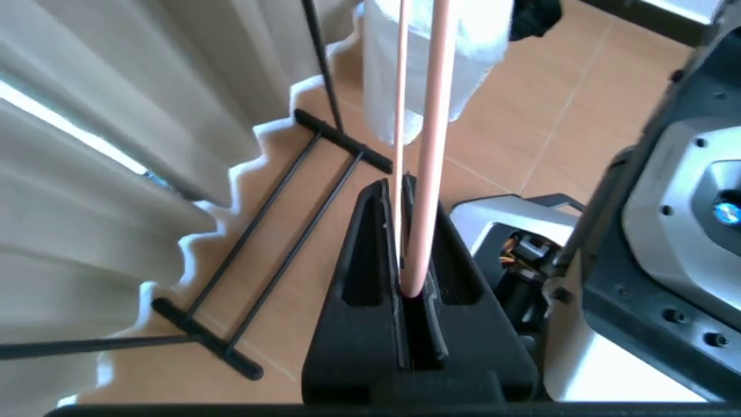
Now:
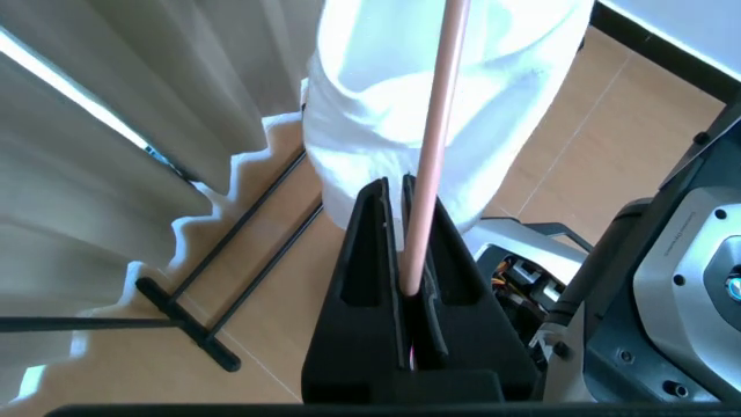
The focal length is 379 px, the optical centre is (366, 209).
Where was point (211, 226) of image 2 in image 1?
[217, 241]
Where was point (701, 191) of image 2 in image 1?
[678, 124]
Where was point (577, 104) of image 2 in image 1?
[565, 76]
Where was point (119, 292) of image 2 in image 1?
[136, 313]
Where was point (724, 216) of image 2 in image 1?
[704, 144]
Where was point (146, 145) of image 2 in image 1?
[144, 170]
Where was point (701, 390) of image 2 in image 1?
[700, 315]
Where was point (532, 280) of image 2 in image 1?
[541, 254]
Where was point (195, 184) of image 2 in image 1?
[197, 204]
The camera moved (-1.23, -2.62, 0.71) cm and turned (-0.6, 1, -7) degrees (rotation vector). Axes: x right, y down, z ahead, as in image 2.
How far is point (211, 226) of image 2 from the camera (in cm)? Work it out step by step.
Match in image 1: (217, 241)
Lens distortion: small
Corrected for the turn = (217, 241) rotated by (0.6, -1, 7) degrees = (207, 218)
Disparity in y = 218 - 226 = -8 px, too small to triangulate
Estimated depth ≈ 119.4 cm
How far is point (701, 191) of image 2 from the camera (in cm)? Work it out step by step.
Match in image 1: (678, 124)
Lens distortion: small
Corrected for the turn = (678, 124) rotated by (0.6, -1, 7) degrees = (676, 159)
Disparity in y = 159 - 191 = -32 px
Pixels from centre = 159 - 209 = -50 px
Depth = (focal length * move down - pixels from centre * move ahead) / disparity = (379 * (-2.62) - (-50) * 0.71) / (-32) = (-992.98 - (-35.5)) / (-32) = -957.48 / (-32) = 29.9 cm
